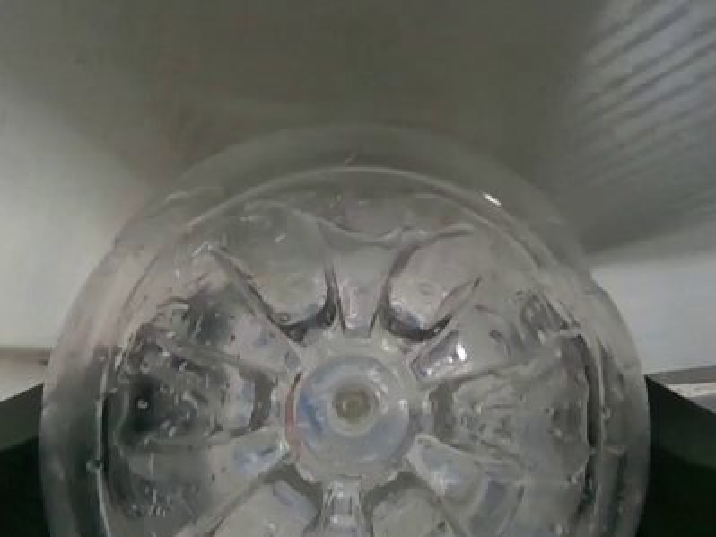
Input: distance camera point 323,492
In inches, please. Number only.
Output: 4
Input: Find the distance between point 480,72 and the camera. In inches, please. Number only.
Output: 3
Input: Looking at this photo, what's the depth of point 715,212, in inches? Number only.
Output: 4
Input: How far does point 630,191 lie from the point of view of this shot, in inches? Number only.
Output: 4
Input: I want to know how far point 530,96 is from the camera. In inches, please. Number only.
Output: 3
